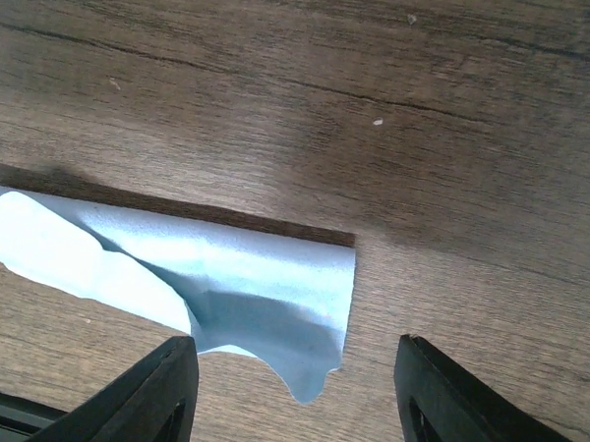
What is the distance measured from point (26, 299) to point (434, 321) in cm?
17.1

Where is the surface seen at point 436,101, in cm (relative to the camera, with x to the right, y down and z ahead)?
(3.9, -3.3, 10.7)

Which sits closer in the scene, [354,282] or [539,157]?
[539,157]

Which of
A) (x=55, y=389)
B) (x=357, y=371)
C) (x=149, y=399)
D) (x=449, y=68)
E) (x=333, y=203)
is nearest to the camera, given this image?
(x=149, y=399)

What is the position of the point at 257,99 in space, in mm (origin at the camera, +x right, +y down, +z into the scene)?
(-11, -37, 116)

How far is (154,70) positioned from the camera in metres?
0.12

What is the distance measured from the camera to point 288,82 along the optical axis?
112mm

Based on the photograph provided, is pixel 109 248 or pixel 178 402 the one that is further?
pixel 109 248

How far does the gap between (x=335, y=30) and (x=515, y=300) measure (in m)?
0.10

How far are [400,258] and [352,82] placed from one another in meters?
0.06

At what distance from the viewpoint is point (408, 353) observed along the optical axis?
0.09 meters

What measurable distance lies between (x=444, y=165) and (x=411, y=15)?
0.138 feet

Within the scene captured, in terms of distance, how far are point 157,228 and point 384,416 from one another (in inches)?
4.60

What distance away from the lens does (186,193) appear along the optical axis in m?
0.13

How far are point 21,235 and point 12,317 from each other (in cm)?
6.6

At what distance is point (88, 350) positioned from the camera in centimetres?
17.2

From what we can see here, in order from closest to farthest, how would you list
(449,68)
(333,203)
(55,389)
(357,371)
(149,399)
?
(149,399) → (449,68) → (333,203) → (357,371) → (55,389)

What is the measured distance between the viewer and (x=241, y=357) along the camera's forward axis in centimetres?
15.7

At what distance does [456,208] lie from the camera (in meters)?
0.12

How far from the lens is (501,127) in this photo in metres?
0.11

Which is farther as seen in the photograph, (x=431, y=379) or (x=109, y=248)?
(x=109, y=248)

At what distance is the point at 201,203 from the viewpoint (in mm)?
133

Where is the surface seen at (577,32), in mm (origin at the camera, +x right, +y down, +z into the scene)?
(70, -47, 95)
